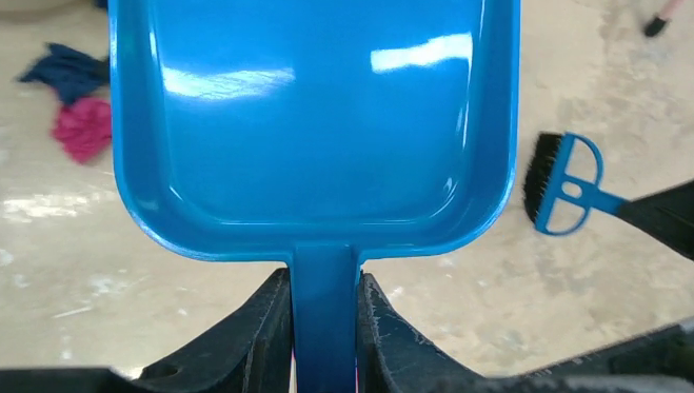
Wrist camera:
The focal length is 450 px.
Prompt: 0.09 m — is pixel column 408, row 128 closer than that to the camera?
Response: No.

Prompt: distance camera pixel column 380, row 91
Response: 0.148 m.

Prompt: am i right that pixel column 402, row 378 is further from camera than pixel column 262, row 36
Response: No.

